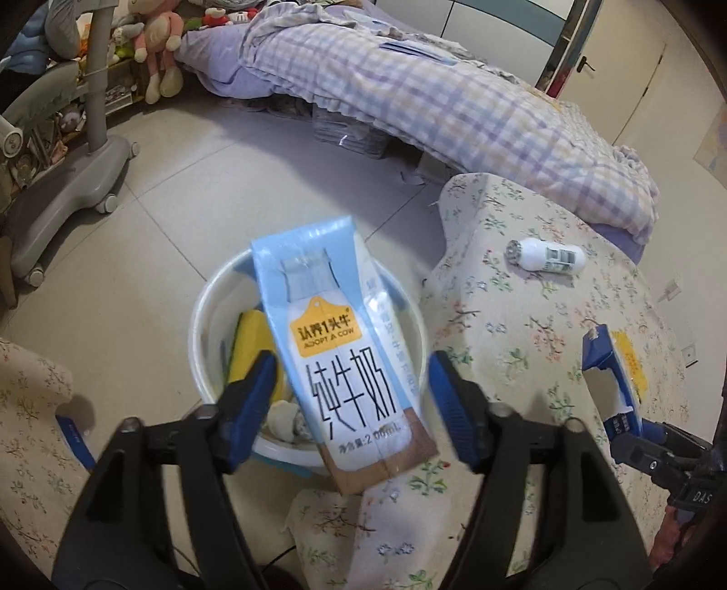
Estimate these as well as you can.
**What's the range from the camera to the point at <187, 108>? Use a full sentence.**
The point at <187, 108> sits 0.921m from the camera.

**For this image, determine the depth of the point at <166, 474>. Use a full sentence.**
The photo places the point at <166, 474> at a depth of 0.318m.

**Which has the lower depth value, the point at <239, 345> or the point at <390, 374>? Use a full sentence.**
In this photo, of the point at <239, 345> and the point at <390, 374>, the one closer to the camera is the point at <390, 374>.

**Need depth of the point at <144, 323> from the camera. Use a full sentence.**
The distance from the camera to the point at <144, 323> comes out to 0.447m.

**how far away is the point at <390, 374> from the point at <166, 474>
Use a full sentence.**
The distance separating the point at <166, 474> and the point at <390, 374> is roughly 0.490m.

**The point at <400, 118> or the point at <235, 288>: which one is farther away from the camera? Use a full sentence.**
Measured from the camera, the farther of the point at <400, 118> and the point at <235, 288> is the point at <400, 118>.

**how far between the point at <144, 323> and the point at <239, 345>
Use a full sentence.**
The distance of the point at <144, 323> from the point at <239, 345> is about 0.372m.

